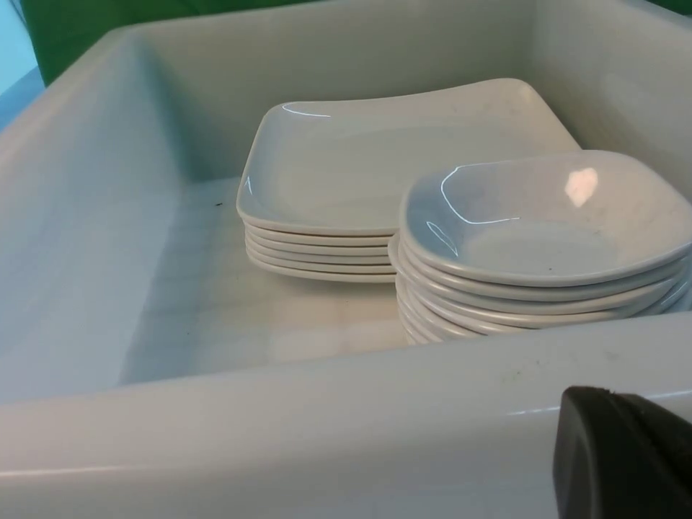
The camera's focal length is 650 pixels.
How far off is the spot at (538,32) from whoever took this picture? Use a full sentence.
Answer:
The camera sees the spot at (538,32) at a depth of 22.4 in.
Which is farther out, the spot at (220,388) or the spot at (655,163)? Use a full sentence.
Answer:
Between the spot at (655,163) and the spot at (220,388), the one that lies farther from the camera is the spot at (655,163).
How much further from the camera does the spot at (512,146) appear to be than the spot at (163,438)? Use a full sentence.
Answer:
Subtracting the depth of the spot at (163,438) from that of the spot at (512,146) gives 13.9 in.
